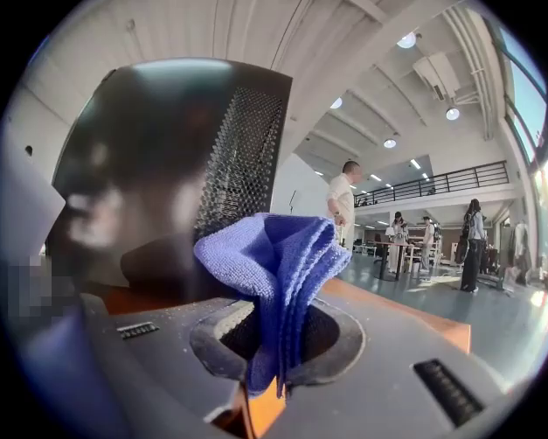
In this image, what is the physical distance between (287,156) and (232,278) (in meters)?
3.07

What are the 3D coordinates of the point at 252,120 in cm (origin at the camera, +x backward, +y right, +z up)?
(-13.7, -2.7, 11.9)

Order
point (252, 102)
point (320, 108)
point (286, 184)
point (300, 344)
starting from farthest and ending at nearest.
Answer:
point (286, 184) → point (320, 108) → point (252, 102) → point (300, 344)

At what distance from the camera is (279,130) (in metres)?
0.15

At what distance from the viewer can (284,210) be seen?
3481 millimetres

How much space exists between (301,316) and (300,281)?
0.080 feet

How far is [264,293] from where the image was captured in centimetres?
7.6

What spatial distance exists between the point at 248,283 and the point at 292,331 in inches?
1.82

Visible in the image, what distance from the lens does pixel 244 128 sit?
0.441ft

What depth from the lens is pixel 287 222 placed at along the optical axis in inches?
4.00

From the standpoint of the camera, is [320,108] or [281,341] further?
[320,108]

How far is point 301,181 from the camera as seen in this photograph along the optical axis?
380.5 cm

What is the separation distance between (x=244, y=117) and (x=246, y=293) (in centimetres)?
17.9

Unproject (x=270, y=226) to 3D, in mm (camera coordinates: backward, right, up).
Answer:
(-105, -3, -5)

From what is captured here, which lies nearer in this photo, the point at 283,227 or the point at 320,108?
the point at 283,227

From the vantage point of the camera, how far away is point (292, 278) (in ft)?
0.26

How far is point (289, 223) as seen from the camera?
3.98 inches

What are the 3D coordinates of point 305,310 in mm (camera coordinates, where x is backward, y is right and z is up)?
(-74, 20, -58)

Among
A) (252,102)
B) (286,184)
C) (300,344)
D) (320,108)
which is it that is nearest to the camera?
(300,344)

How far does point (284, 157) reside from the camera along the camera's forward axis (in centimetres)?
286.9

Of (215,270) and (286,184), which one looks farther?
(286,184)

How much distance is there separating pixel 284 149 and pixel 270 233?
2977 millimetres
